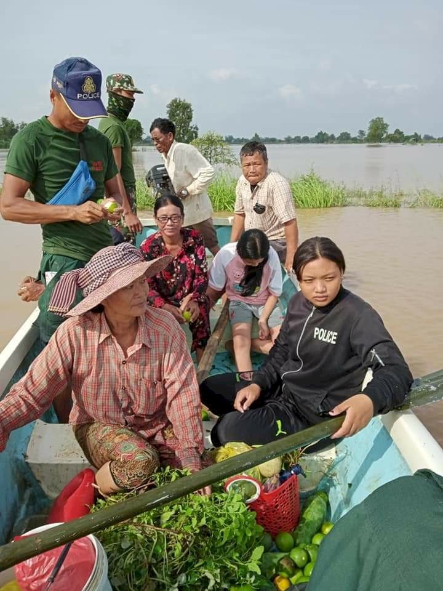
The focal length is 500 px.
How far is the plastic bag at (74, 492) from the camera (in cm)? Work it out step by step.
Endpoints: (90, 468), (49, 523)
True span ~ 28.4 cm
Span in the image = sqrt((90 - 49)**2 + (523 - 468)**2) = 69 px
Depth = focal length * true span / span in the image = 500 * 28.4 / 69 = 205.8 cm
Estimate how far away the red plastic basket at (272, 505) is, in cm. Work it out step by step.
Endpoints: (291, 475), (291, 532)
True span ~ 24.4 cm
Span in the image = 532 - 475 = 57 px
Depth = focal length * true span / span in the image = 500 * 24.4 / 57 = 214.0 cm
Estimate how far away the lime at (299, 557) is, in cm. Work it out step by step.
Endpoints: (293, 548), (306, 564)
True span ~ 8.7 cm
Span in the image = sqrt((306 - 293)**2 + (564 - 548)**2) = 21 px
Depth = focal length * true span / span in the image = 500 * 8.7 / 21 = 207.1 cm
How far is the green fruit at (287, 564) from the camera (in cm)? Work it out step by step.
Endpoints: (287, 555), (279, 573)
True span ~ 8.2 cm
Span in the image = sqrt((287 - 279)**2 + (573 - 555)**2) = 20 px
Depth = focal length * true span / span in the image = 500 * 8.2 / 20 = 205.0 cm
